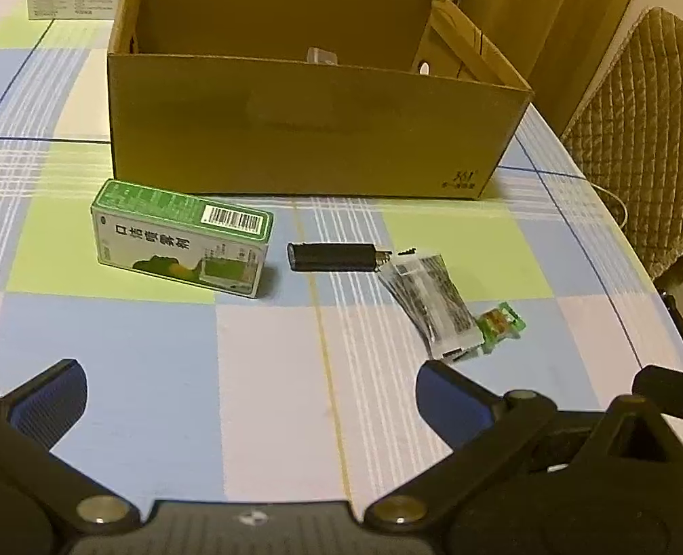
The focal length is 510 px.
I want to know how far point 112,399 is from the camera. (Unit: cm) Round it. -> 27 cm.
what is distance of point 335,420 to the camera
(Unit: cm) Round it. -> 30 cm.
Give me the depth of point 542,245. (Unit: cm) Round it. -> 47 cm.
